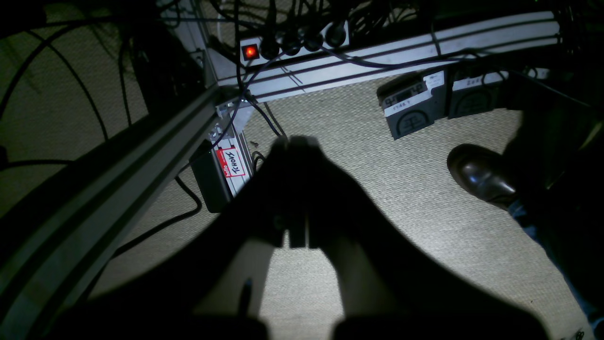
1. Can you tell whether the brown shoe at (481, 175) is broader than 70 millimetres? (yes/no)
yes
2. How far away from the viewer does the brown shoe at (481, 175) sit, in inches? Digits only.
23.3
